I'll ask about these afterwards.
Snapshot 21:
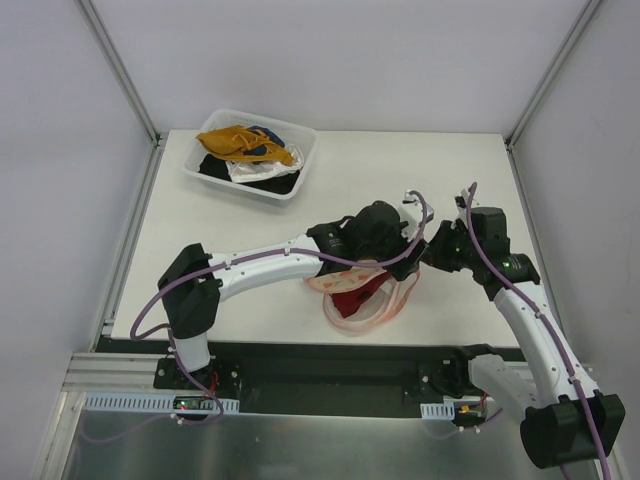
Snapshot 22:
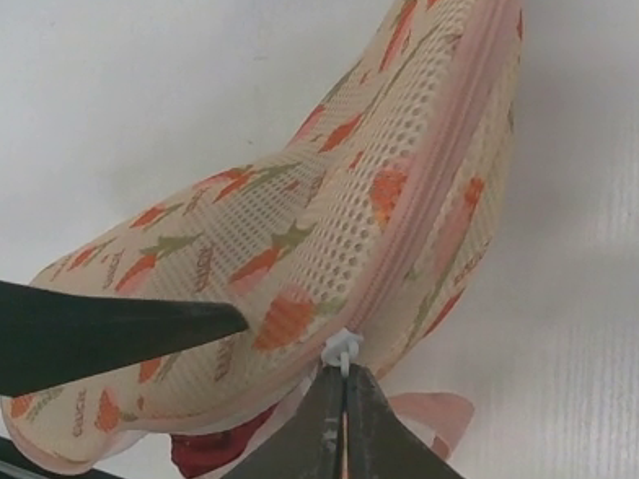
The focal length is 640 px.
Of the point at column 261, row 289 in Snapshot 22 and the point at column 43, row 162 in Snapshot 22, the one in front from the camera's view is the point at column 261, row 289 in Snapshot 22.
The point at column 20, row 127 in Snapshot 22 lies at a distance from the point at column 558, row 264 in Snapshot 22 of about 37.5 centimetres.
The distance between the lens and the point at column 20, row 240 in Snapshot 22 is 47.3 centimetres.
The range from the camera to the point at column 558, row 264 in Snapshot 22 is 26.2 centimetres.
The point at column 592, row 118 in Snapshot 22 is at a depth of 25.2 centimetres.
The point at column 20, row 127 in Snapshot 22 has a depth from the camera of 46.0 centimetres.
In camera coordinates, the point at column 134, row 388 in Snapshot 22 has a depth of 21.1 centimetres.
